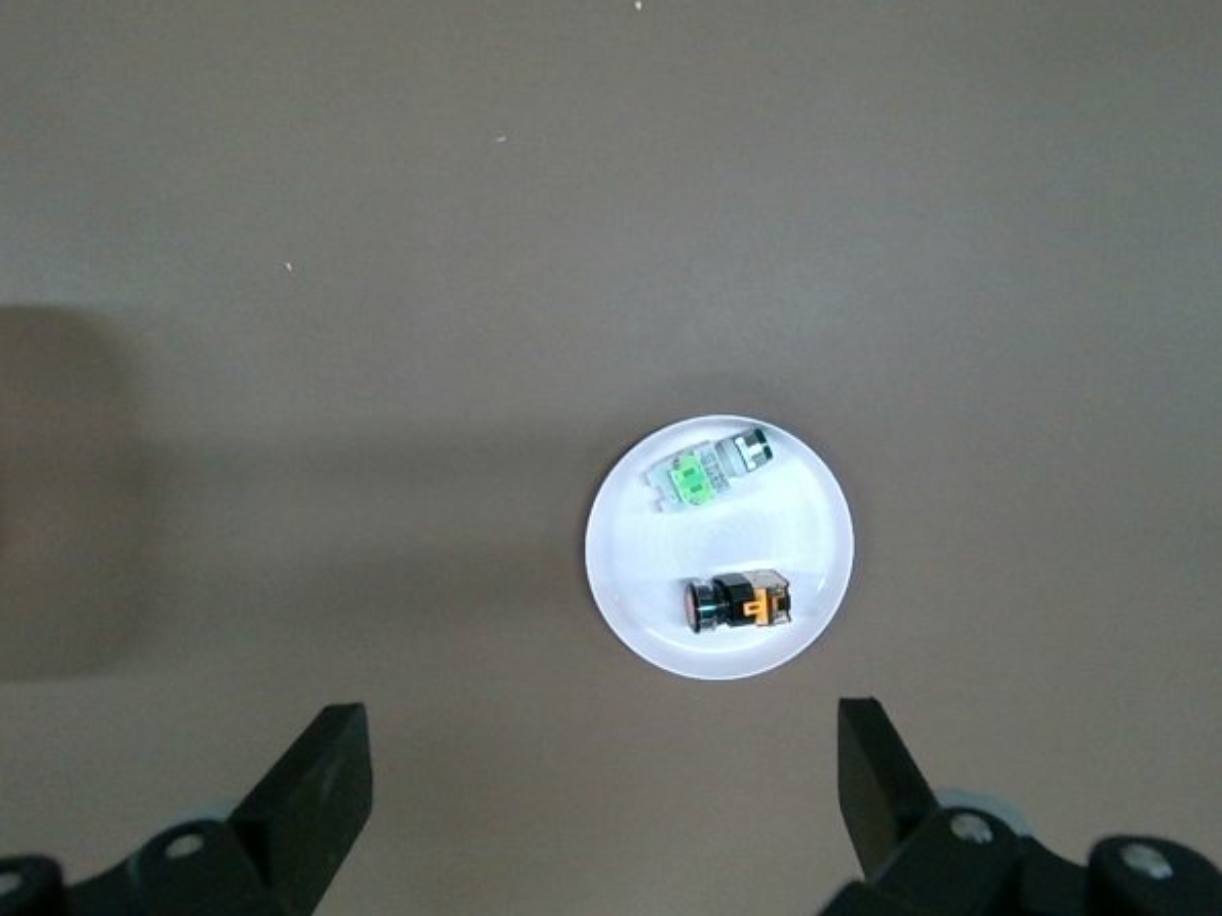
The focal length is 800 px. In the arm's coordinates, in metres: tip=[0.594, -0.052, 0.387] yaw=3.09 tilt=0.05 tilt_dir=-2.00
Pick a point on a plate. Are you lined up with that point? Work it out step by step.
Plate: pixel (785, 520)
Going straight down, the gripper lands at: (623, 477)
Gap right in the picture ≈ 0.113 m
Gap up in the picture ≈ -0.034 m
Picture right, in the arm's axes = (cos(yaw), sin(yaw)) = (cos(3.09), sin(3.09)) = (-0.999, 0.052)
Picture up, in the arm's axes = (-sin(yaw), cos(yaw)) = (-0.052, -0.999)
Move = gap right × picture right + gap up × picture up = 0.113 × (-0.999, 0.052) + (-0.034) × (-0.052, -0.999) = (-0.111, 0.040) m
New position = tip + move = (0.594, -0.052) + (-0.111, 0.040) = (0.483, -0.012) m
Distance to move = √((-0.111)² + 0.040²) = 0.118 m
Lined up (within 0.02 m)? 0.118 ≥ 0.02, so no
